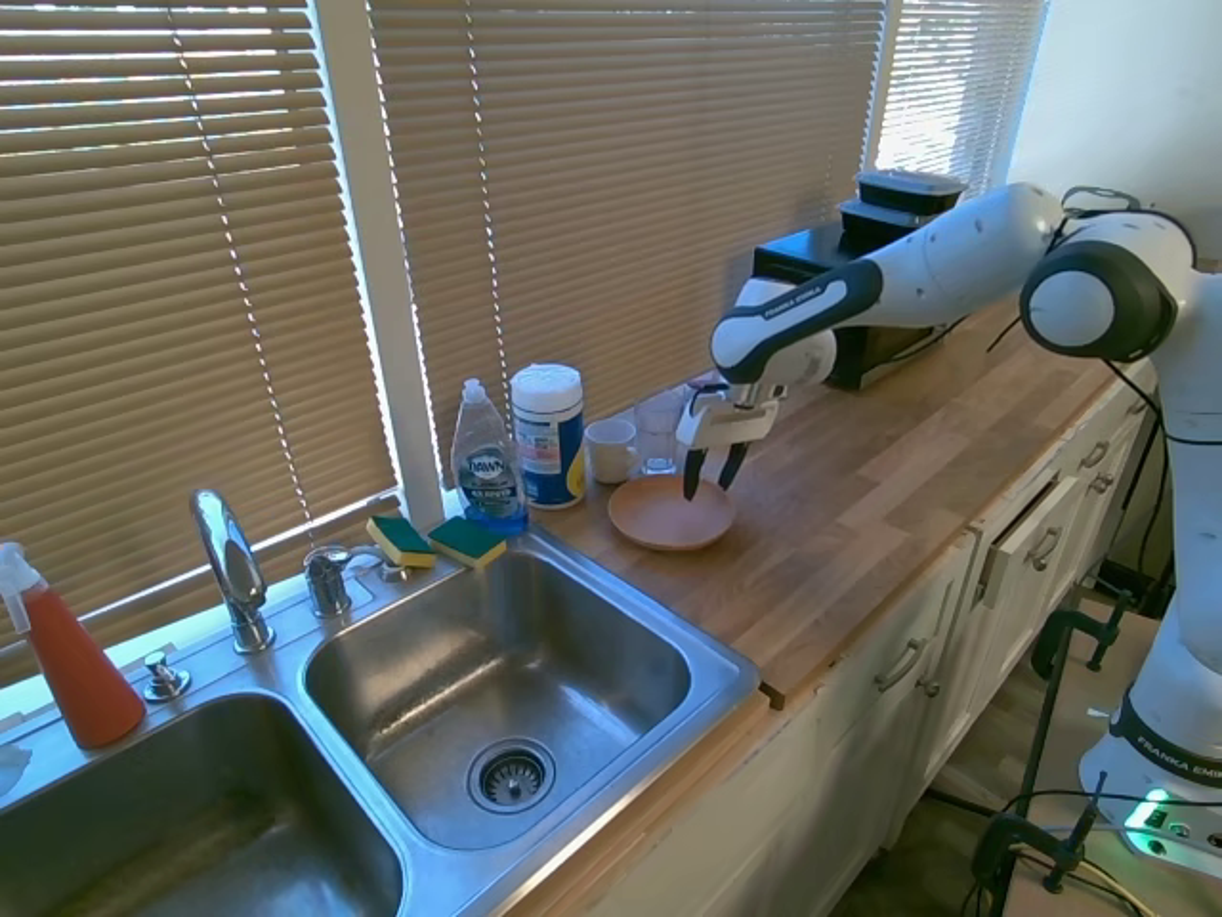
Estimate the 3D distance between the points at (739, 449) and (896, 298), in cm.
42.2
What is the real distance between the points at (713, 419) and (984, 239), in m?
0.446
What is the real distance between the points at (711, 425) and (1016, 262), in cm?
46.1
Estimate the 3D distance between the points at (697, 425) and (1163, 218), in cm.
57.2
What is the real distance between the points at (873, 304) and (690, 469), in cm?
40.6
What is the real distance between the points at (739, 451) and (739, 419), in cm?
7.4
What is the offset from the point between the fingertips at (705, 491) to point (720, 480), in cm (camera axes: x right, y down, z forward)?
2.8, -1.8, 2.7
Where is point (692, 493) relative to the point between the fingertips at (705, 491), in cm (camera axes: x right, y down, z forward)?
-2.6, 0.1, -4.3
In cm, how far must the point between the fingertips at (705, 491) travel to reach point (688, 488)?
5.1
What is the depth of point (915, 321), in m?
0.860
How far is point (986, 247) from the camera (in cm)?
76.3
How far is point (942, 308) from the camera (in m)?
0.829
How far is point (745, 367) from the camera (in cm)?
96.5
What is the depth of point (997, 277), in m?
0.775
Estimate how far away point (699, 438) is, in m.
1.107
